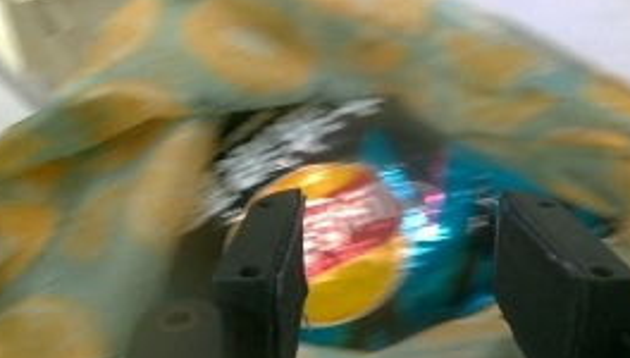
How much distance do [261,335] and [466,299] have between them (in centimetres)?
11.1

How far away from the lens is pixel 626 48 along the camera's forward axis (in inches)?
12.15

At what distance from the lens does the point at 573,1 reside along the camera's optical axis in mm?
355

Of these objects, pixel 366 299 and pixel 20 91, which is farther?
pixel 20 91

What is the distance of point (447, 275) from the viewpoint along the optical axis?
165 mm

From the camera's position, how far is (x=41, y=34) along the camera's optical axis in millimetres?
324

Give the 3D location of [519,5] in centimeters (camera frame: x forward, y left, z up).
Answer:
(36.3, -14.6, 12.3)

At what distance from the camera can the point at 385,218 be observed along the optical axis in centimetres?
17.5

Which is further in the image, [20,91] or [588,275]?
[20,91]

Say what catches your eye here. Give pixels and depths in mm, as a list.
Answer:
- bag [363,235]: 172 mm

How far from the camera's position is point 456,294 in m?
0.165

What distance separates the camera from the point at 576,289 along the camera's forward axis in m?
0.067

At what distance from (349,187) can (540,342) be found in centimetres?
11.1

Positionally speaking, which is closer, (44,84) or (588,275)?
(588,275)

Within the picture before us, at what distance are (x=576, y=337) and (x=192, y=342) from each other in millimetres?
50

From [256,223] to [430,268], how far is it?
0.306 feet

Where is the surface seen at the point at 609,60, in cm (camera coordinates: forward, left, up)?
(30.3, -17.9, 7.2)

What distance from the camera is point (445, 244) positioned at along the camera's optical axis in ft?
0.554
